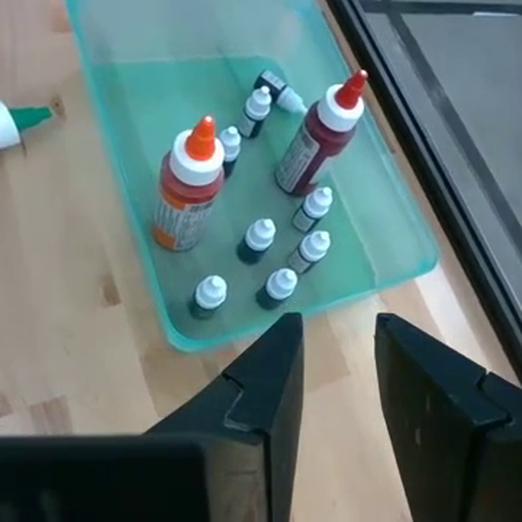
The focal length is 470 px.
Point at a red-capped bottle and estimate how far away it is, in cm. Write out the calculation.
Pixel: (324, 137)
Endpoints: (305, 119), (347, 144)
Apparent span = sqrt((347 - 305)**2 + (144 - 119)**2) = 49 px
True span ~ 3.3 cm
Depth = focal length * true span / apparent span = 470 * 3.3 / 49 = 31.7 cm
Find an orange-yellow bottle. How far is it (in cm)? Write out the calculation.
Pixel: (192, 164)
Endpoints: (160, 179), (221, 187)
Apparent span = sqrt((221 - 160)**2 + (187 - 179)**2) = 62 px
True span ~ 3.3 cm
Depth = focal length * true span / apparent span = 470 * 3.3 / 62 = 25.0 cm
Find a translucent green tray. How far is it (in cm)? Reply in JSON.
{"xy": [176, 60], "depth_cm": 38.9}
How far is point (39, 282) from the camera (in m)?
0.287
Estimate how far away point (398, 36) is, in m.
1.952
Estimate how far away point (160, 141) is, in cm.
35.4
